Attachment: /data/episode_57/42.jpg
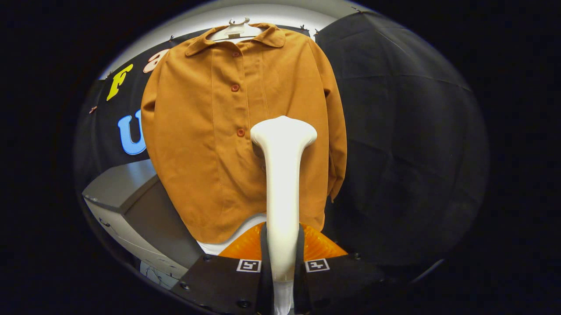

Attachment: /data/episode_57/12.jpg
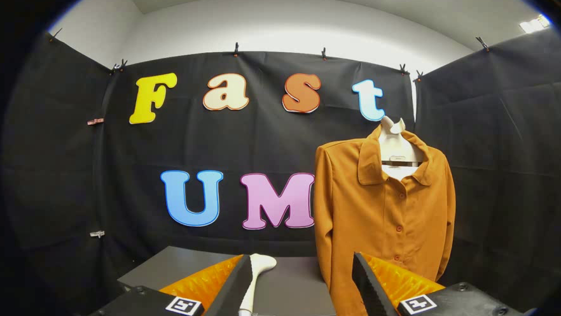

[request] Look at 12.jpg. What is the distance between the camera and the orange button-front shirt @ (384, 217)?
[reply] 446 millimeters
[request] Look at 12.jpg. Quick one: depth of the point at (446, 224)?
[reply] 428 millimeters
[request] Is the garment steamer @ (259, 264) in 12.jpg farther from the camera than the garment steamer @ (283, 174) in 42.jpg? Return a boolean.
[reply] True
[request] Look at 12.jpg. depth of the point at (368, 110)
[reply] 1046 millimeters
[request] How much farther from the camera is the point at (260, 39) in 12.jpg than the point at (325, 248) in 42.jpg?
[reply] 946 millimeters
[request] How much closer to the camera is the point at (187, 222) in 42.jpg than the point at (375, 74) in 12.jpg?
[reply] 832 millimeters
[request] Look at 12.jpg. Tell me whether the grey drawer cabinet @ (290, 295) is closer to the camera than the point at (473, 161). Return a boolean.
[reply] True
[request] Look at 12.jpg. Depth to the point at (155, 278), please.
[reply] 380 millimeters
